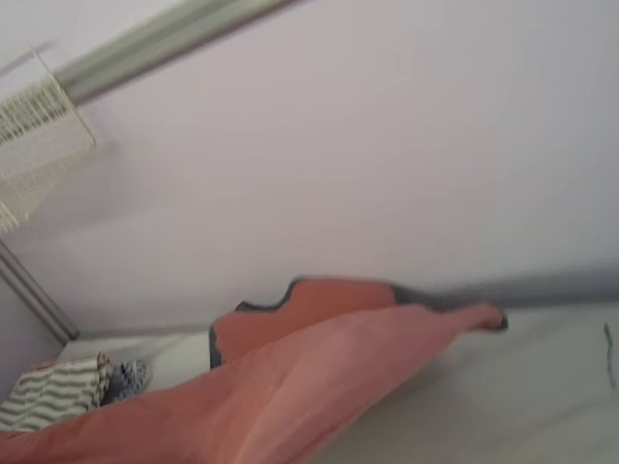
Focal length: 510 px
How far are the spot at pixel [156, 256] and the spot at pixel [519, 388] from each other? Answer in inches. around 19.2 in
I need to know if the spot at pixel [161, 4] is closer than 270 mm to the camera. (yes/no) no
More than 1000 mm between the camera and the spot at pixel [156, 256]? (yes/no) no
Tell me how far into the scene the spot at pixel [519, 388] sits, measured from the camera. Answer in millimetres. around 511 mm
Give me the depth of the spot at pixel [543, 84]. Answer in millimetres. around 473 mm
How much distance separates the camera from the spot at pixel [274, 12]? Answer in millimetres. around 478 mm
